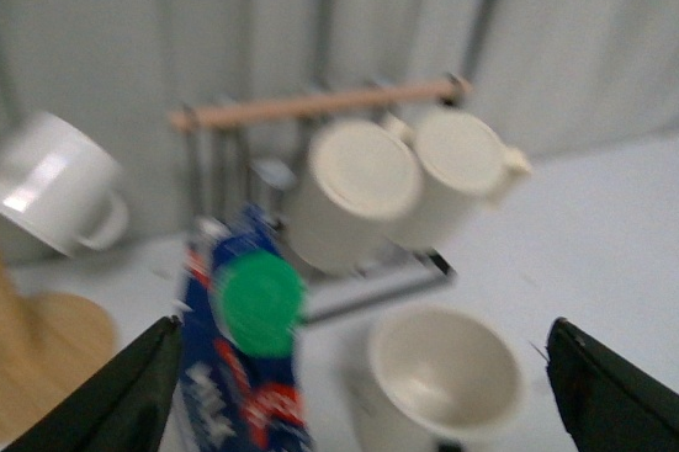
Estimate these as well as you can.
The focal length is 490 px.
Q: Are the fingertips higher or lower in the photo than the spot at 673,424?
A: In the photo, the fingertips appear higher than the spot at 673,424.
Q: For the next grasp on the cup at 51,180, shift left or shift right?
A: The answer is left.
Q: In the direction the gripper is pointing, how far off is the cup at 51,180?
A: Around 184 millimetres forward.
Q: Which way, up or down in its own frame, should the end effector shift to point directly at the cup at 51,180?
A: Go down.
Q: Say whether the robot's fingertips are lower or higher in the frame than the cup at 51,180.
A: In the frame, the robot's fingertips appear lower than the cup at 51,180.
